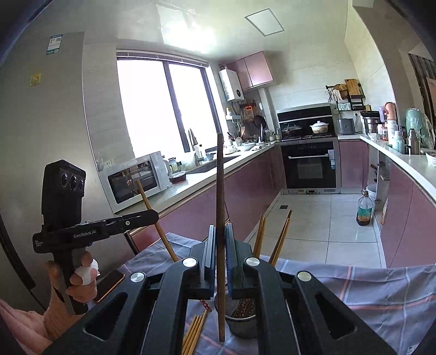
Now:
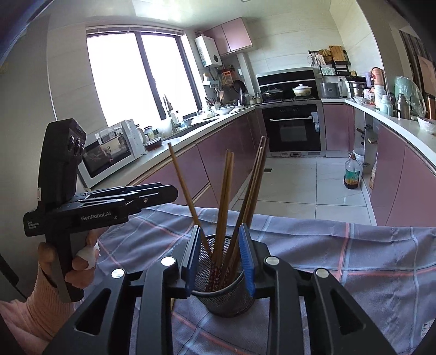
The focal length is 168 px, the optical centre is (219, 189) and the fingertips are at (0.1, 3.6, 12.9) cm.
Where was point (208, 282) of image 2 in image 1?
[235, 311]
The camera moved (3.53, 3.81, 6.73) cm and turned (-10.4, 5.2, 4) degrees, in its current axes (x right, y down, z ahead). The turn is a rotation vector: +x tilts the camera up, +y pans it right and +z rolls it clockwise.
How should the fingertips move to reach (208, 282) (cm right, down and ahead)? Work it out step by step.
In image 1: (235, 311)
Lens distortion: too large to triangulate
Depth ≈ 21.1 cm
Right of the camera ≈ -1.6 cm
Down from the camera ≈ 13.1 cm
From the fingertips = (right, down, depth) − fingertips = (-1.6, 13.1, 21.1) − (0.1, 3.6, 12.9) = (-1.7, 9.5, 8.2) cm
Between the fingers? no
